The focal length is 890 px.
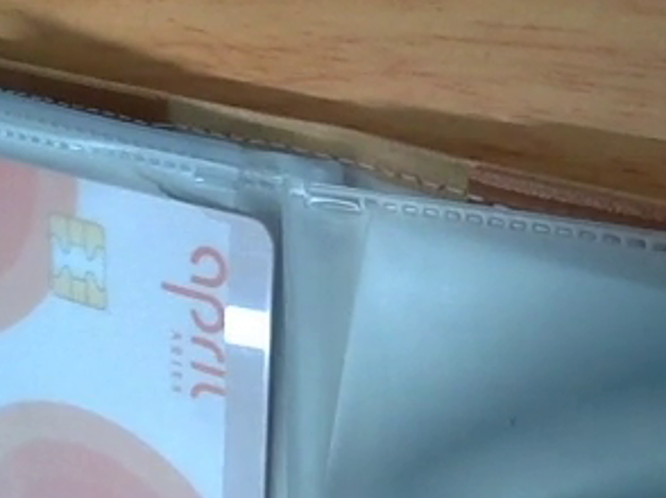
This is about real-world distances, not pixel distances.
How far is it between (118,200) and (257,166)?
1.9 cm

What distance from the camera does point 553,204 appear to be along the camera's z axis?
0.09 m

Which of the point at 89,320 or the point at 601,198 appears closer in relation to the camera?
the point at 601,198

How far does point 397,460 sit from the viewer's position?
94 millimetres

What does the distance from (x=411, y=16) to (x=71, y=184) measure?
0.152ft

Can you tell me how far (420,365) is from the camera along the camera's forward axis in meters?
0.09

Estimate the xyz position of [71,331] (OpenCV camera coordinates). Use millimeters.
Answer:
(-34, 11, 116)

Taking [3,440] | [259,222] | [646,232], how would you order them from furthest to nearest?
[3,440] > [259,222] > [646,232]

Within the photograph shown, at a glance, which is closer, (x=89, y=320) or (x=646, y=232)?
(x=646, y=232)

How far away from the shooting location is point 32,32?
127mm

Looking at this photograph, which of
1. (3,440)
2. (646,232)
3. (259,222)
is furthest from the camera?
(3,440)

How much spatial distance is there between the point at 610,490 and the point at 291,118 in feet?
0.17

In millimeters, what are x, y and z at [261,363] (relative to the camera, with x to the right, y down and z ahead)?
(-8, 13, 101)

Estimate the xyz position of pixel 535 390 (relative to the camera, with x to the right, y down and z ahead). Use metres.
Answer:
(0.019, 0.013, 0.084)

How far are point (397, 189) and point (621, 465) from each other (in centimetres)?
3.4

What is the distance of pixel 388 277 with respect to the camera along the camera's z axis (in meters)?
0.09

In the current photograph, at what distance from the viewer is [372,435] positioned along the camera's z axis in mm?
95

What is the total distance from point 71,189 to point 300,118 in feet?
0.10

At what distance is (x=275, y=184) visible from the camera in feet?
0.31

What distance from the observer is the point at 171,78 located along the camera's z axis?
0.11m

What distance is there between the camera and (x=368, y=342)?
9.3cm
